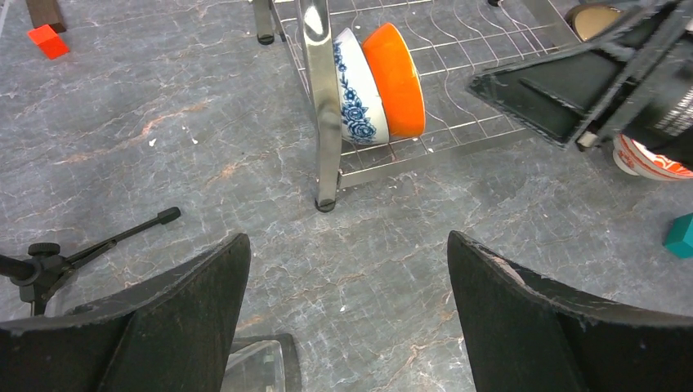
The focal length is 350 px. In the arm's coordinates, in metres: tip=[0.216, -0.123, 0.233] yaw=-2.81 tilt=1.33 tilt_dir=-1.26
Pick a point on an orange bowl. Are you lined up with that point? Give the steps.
Orange bowl: at (388, 57)
Spot straight below the gripper: (325, 312)
Error right in the image ≈ 0.045 m
Error up in the image ≈ 0.198 m
Image right, in the arm's axes = (cos(yaw), sin(yaw)) = (cos(-2.81), sin(-2.81)) = (-0.946, -0.326)
Image up, in the arm's axes = (-sin(yaw), cos(yaw)) = (0.326, -0.946)
Move = error right × image right + error up × image up = 0.045 × (-0.946, -0.326) + 0.198 × (0.326, -0.946) = (0.022, -0.202) m
Goal = tip + move = (0.216, -0.123) + (0.022, -0.202) = (0.238, -0.325) m
Length of the move = √(0.022² + (-0.202)²) = 0.203 m
Lined up (within 0.02 m)? 0.203 ≥ 0.02, so no
